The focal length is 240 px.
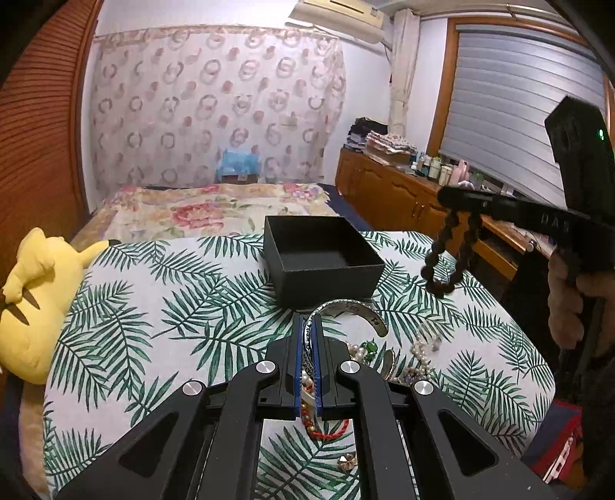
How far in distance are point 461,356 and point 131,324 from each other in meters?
0.403

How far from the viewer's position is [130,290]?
0.241 meters

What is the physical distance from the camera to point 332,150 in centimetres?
216.1

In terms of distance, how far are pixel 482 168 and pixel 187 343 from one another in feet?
6.395

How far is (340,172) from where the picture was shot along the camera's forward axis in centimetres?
225.9

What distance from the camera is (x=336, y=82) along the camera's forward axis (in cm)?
171.3

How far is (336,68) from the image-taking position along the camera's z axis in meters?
1.629

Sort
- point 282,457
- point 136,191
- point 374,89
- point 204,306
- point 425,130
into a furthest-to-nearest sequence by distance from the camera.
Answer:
point 374,89 > point 425,130 > point 136,191 > point 204,306 > point 282,457

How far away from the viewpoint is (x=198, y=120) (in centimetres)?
155.6

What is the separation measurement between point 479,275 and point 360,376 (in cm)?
160.5

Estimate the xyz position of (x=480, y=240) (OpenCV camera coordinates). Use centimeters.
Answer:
(94.1, -11.3, 103.1)

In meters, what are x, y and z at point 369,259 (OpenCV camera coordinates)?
(0.083, -0.003, 0.312)

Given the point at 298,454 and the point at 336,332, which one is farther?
the point at 336,332

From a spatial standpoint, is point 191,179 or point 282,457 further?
point 191,179

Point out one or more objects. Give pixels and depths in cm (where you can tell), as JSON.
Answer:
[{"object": "wooden cabinet", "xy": [399, 192], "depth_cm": 156.1}, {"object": "beads", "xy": [442, 262]}, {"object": "yellow plush toy", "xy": [34, 300]}, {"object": "leaf-print cloth", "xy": [161, 308], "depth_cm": 23.4}, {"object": "open black box", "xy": [323, 258], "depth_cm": 36.9}, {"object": "silver cuff bangle", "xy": [353, 310]}]

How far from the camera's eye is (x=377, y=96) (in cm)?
189.6

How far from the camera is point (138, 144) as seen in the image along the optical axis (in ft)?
4.691

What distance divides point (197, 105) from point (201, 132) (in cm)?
24.9
